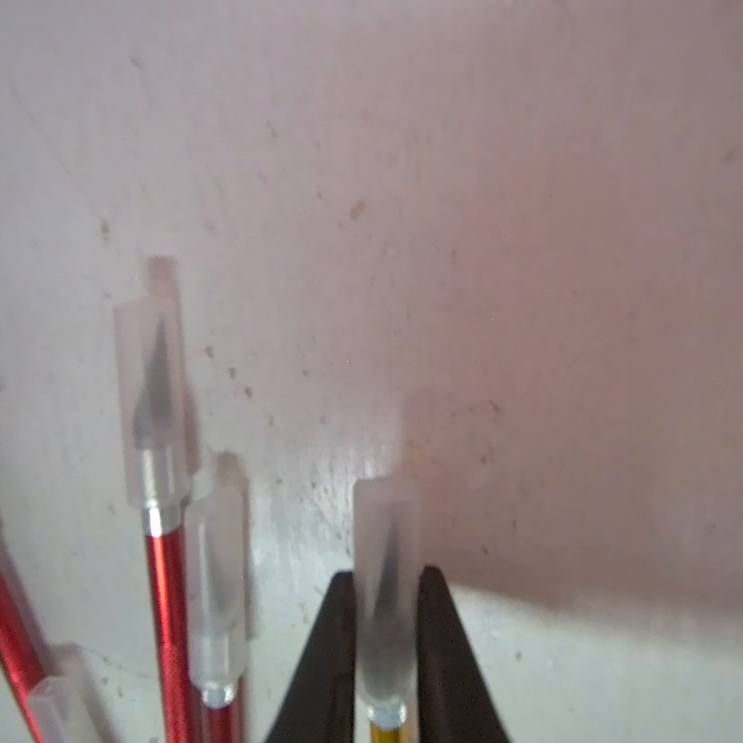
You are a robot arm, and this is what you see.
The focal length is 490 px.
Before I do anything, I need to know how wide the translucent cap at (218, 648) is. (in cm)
1.3 centimeters
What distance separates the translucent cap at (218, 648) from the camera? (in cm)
11.9 centimeters
